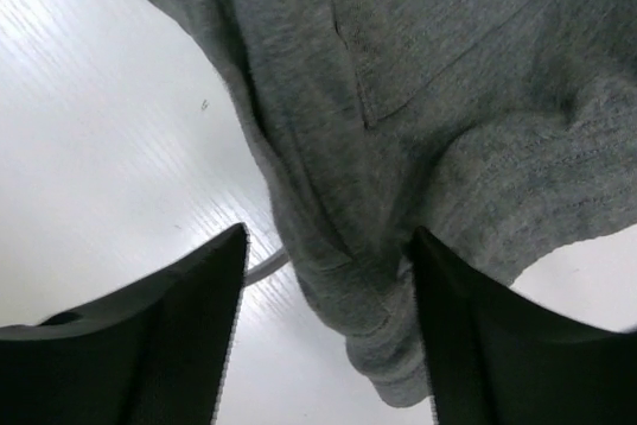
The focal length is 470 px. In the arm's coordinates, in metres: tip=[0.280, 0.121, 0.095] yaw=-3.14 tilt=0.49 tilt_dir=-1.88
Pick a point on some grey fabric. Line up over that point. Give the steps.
Grey fabric: pixel (471, 65)
Spot straight below the gripper: (318, 240)
Gap right in the picture ≈ 0.063 m
Gap up in the picture ≈ 0.046 m
Picture right, in the arm's axes = (cos(yaw), sin(yaw)) = (cos(-3.14), sin(-3.14)) = (-1.000, -0.002)
Picture up, in the arm's axes = (-sin(yaw), cos(yaw)) = (0.002, -1.000)
Move = gap right · picture right + gap up · picture up = 0.063 · (-1.000, -0.002) + 0.046 · (0.002, -1.000) = (-0.063, -0.046) m
Target = tip + move = (0.280, 0.121) + (-0.063, -0.046) = (0.217, 0.075) m
Distance to move = √((-0.063)² + (-0.046)²) = 0.078 m
Lined up before the move (within 0.02 m)? 0.078 ≥ 0.02, so no
